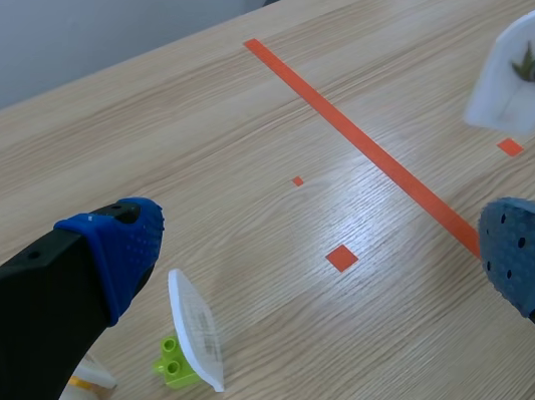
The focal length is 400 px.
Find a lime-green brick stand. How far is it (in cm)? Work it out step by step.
Pixel: (179, 374)
Edge pixels: (160, 346), (184, 386)
Size in the image = √((184 − 160)² + (386 − 346)²) = 47 px
Physical size ≈ 3.1 cm
Distance from the camera = focal length × physical size ÷ size in the image = 400 × 3.1 ÷ 47 = 26.4 cm
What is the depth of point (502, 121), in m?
0.264
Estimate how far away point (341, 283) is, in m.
0.311
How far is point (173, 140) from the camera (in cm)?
40.7
